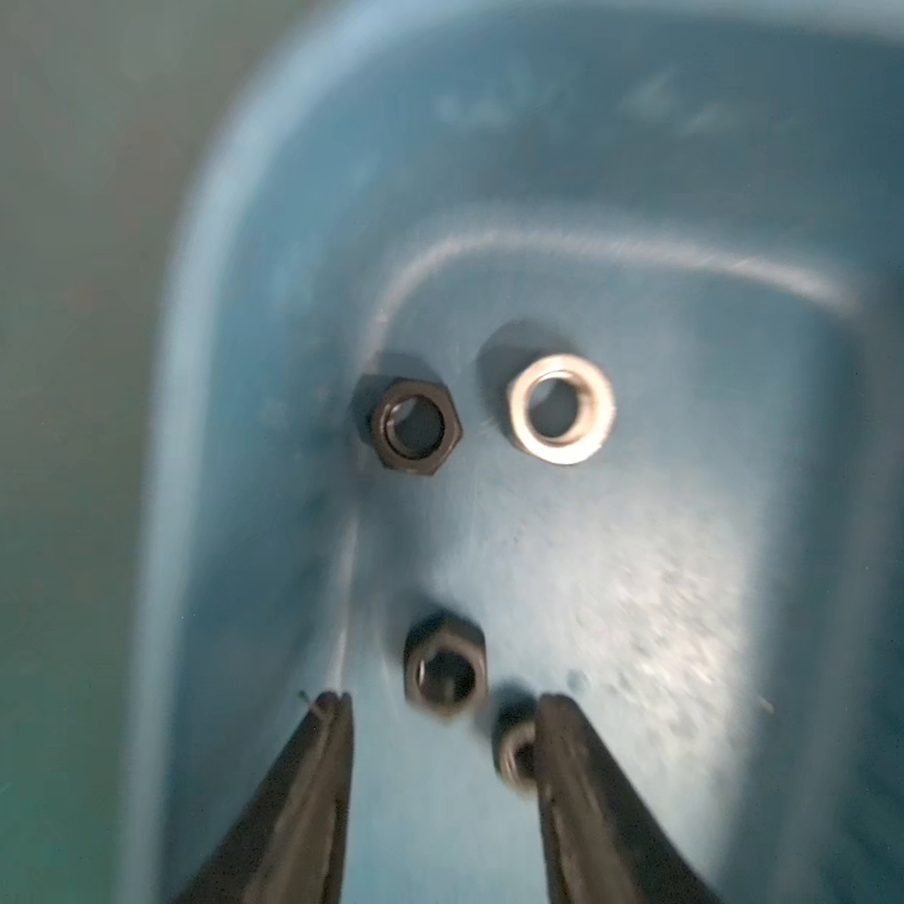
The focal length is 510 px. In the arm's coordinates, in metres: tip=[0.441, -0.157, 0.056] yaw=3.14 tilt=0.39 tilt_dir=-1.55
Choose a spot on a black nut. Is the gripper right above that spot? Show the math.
Black nut: at (446, 677)
Spot straight below the gripper: (447, 645)
Error right in the picture ≈ 0.000 m
Error up in the picture ≈ -0.009 m
Picture right, in the arm's axes = (cos(yaw), sin(yaw)) = (cos(3.14), sin(3.14)) = (-1.000, 0.002)
Picture up, in the arm's axes = (-sin(yaw), cos(yaw)) = (-0.002, -1.000)
Move = error right × picture right + error up × picture up = 0.000 × (-1.000, 0.002) + (-0.009) × (-0.002, -1.000) = (0.000, 0.009) m
Target = tip + move = (0.441, -0.157) + (0.000, 0.009) = (0.441, -0.148) m
Length of the move = √(0.000² + 0.009²) = 0.009 m
Lined up (within 0.02 m)? 0.009 < 0.02, so yes
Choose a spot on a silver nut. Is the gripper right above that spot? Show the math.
Silver nut: at (563, 407)
Spot straight below the gripper: (447, 645)
Error right in the picture ≈ 0.029 m
Error up in the picture ≈ 0.055 m
Picture right, in the arm's axes = (cos(yaw), sin(yaw)) = (cos(3.14), sin(3.14)) = (-1.000, 0.002)
Picture up, in the arm's axes = (-sin(yaw), cos(yaw)) = (-0.002, -1.000)
Move = error right × picture right + error up × picture up = 0.029 × (-1.000, 0.002) + 0.055 × (-0.002, -1.000) = (-0.029, -0.055) m
Target = tip + move = (0.441, -0.157) + (-0.029, -0.055) = (0.412, -0.212) m
Length of the move = √((-0.029)² + (-0.055)²) = 0.062 m
Lined up (within 0.02 m)? 0.062 ≥ 0.02, so no
